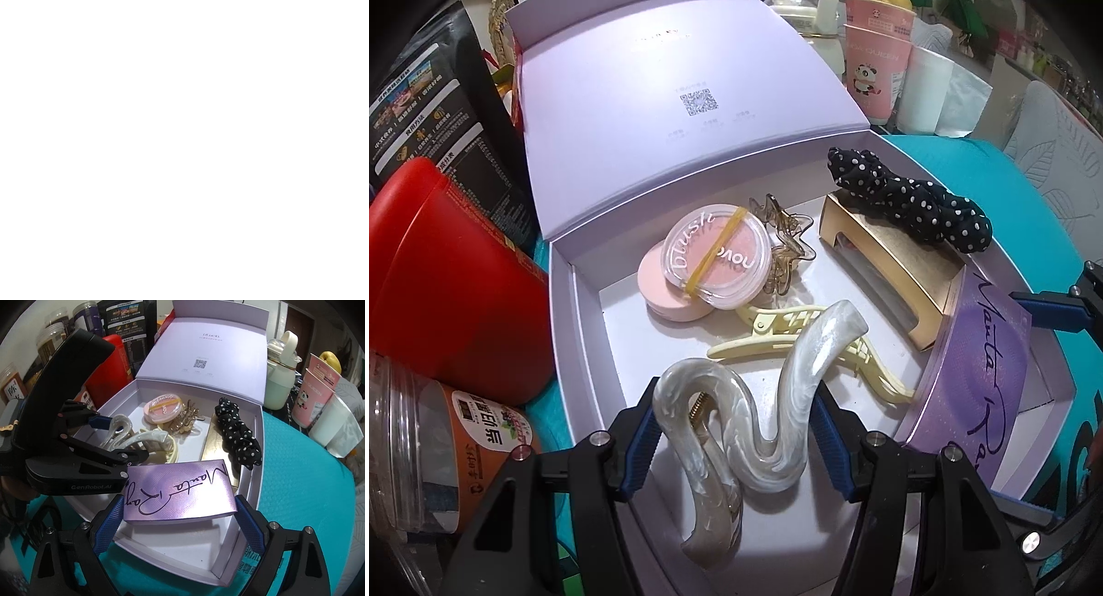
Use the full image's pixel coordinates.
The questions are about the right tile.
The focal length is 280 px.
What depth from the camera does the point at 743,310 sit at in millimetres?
136

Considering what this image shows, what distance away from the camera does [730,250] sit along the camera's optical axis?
130mm

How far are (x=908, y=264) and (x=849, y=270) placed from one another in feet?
0.153

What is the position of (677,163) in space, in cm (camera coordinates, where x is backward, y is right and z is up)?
(-13.2, -3.1, 7.8)

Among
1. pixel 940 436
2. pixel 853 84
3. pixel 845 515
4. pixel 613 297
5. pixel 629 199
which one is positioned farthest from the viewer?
pixel 853 84

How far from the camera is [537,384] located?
0.140m

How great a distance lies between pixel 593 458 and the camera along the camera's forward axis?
63 mm

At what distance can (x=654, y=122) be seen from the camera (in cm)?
12.9

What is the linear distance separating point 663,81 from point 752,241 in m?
0.123

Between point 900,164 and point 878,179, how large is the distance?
56 mm

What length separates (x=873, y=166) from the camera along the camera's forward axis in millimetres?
118

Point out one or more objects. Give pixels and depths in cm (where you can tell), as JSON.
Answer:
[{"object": "open lilac gift box", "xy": [584, 330], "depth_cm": 12.9}, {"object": "red container", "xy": [451, 285]}, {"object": "polka-dot scrunchie", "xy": [911, 196], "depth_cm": 11.2}, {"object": "plastic jar", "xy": [423, 440]}, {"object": "yellow clip", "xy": [781, 325], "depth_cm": 13.1}, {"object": "wavy pearl-white hair clip", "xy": [794, 405], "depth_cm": 9.1}]

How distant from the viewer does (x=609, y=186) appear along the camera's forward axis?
12.8cm

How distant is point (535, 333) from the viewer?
0.133 meters

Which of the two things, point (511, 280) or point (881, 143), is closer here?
point (511, 280)

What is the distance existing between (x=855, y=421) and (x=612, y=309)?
5.85 inches

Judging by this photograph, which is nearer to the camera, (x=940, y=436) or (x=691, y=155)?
(x=940, y=436)

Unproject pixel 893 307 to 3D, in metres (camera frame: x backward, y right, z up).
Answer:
(-0.140, 0.089, 0.001)
